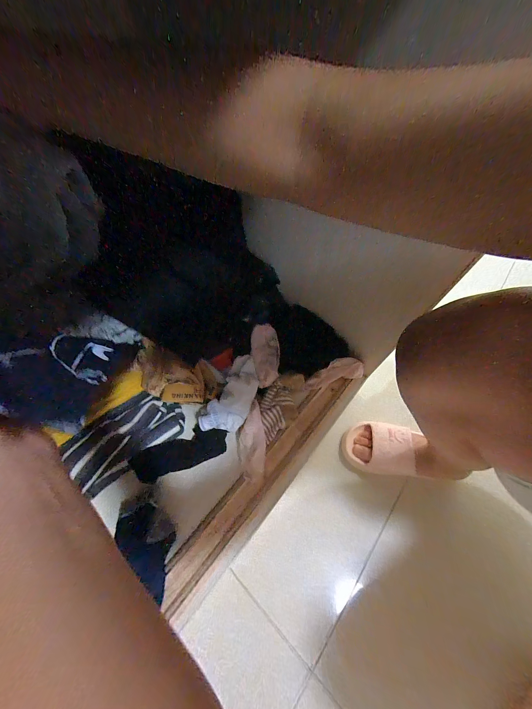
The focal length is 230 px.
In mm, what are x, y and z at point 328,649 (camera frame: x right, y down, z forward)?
(103, 486, 380)

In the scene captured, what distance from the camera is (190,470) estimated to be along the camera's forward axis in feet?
1.323

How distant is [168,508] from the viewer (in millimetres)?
368

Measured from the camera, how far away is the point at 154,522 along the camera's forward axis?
35.3 cm

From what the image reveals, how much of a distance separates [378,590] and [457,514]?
0.225 metres

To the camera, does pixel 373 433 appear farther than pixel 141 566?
Yes

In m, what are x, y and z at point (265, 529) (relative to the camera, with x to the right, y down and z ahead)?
(-0.001, 0.344, 0.453)

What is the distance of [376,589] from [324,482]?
0.203m

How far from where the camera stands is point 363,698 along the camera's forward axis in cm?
35.4

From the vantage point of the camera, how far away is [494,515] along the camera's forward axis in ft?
1.553

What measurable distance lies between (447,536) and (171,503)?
563 mm

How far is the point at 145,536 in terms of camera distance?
34.1cm

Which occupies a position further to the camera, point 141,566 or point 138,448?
point 138,448

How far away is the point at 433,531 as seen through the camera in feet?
1.596

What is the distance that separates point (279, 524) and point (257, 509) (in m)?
0.133

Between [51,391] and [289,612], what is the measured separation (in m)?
0.541

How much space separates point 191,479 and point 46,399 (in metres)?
0.261

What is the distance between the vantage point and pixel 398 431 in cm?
50.1

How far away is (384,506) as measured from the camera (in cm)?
48.6

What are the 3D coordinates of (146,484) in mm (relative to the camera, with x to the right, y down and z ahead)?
(-196, 215, 380)

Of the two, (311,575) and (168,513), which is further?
(311,575)
